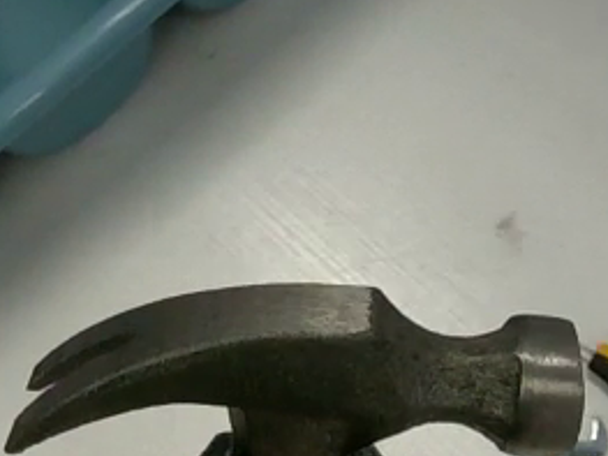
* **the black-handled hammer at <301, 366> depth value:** 4.7 inches
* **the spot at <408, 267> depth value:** 17.9 inches
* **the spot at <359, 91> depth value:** 19.7 inches
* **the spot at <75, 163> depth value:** 19.7 inches
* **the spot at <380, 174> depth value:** 18.8 inches
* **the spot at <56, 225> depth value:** 19.2 inches
